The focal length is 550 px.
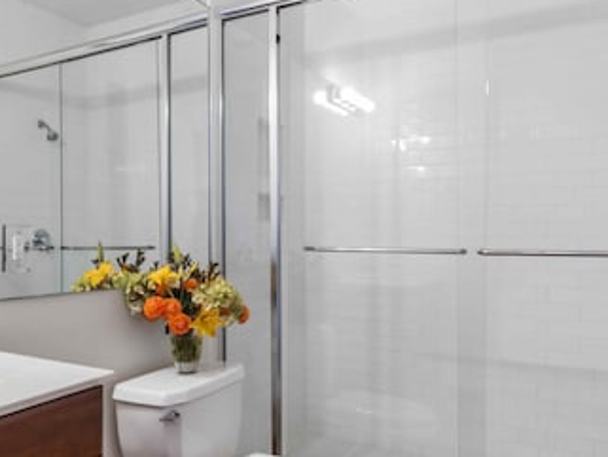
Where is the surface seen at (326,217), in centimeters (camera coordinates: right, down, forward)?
(10, -5, 267)

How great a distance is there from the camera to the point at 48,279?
1505mm

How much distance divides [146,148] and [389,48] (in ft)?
4.25

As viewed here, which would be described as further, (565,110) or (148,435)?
(565,110)

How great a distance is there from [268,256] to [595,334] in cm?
138

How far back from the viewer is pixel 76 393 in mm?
1005

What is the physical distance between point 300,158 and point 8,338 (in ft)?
5.07

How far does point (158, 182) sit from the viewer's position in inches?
78.0

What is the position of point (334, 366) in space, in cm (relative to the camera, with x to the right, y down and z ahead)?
(13, 67, 263)

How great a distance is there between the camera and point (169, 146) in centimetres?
203

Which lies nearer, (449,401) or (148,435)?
(148,435)

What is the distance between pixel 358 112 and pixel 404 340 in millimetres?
1082

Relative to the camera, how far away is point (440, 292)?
2.48 meters

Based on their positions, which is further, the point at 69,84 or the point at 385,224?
the point at 385,224

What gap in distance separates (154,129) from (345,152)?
40.3 inches

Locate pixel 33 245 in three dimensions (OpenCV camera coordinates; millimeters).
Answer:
(-769, 48, 1461)

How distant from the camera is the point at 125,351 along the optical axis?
1.75 metres

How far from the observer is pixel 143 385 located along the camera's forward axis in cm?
161

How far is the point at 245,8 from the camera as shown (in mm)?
2194

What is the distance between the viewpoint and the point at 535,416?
245cm

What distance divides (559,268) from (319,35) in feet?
4.76

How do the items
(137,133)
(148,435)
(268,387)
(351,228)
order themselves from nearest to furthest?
(148,435)
(137,133)
(268,387)
(351,228)

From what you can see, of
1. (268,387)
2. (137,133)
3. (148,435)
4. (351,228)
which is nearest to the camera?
(148,435)
